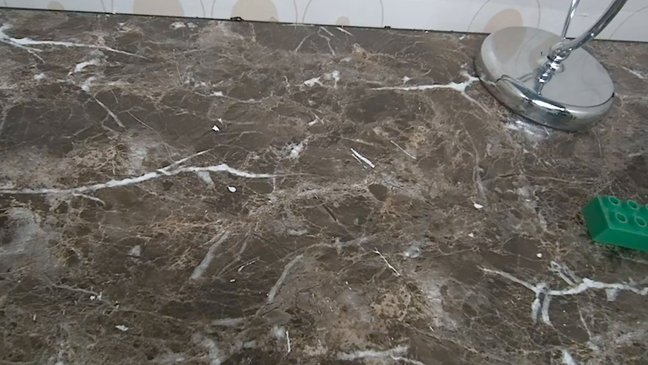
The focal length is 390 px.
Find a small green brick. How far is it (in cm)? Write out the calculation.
Location: (627, 224)
Opposite edges: (629, 248), (639, 203)
Size in the image = sqrt((639 - 629)**2 + (248 - 203)**2) = 46 px
Actual size ~ 3.7 cm
Depth = focal length * actual size / size in the image = 390 * 3.7 / 46 = 31.4 cm
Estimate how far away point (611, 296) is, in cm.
29.3
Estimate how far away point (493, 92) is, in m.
0.409
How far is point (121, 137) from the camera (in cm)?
32.0
